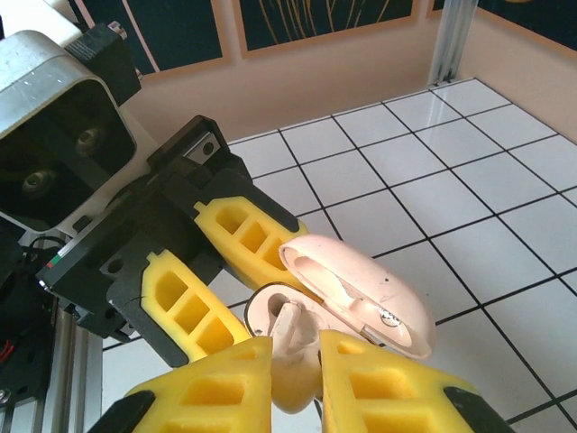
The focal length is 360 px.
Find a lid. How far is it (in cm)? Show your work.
Pixel: (355, 288)
Edge pixels: (290, 241), (433, 345)
Size in the image = √((433 - 290)² + (345 - 241)²) = 177 px
Real size ≈ 4.9 cm
Distance from the camera = focal length × real size / size in the image = 360 × 4.9 / 177 = 10.0 cm
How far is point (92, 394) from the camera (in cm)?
35.4
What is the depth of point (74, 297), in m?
0.133
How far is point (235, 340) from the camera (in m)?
0.116
